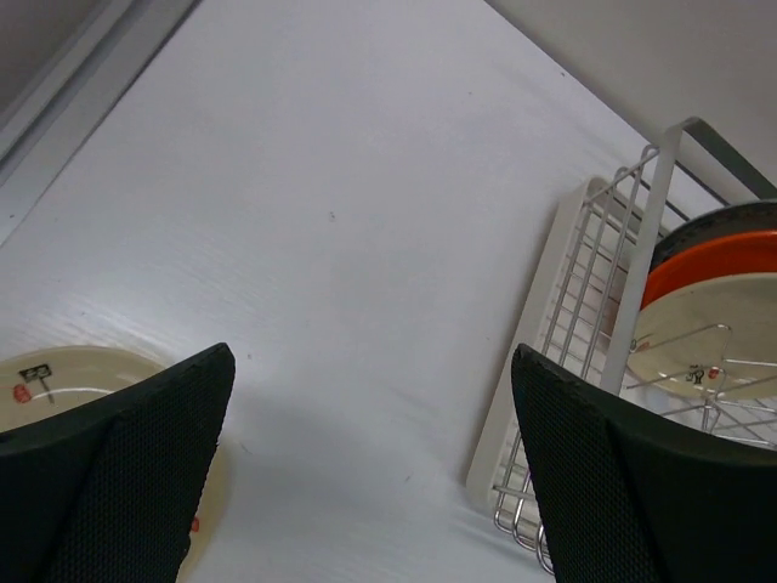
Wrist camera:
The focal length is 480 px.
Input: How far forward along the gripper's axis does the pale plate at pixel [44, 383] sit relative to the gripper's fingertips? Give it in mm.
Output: 41mm
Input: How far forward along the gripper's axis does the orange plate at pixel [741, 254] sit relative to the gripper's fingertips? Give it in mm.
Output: 139mm
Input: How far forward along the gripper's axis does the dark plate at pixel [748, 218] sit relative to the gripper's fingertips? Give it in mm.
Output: 161mm
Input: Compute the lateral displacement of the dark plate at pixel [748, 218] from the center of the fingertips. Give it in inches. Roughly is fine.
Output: right: 10in
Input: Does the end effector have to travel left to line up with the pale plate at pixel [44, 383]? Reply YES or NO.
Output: YES
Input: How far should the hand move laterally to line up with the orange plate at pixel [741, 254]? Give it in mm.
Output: right: 238mm
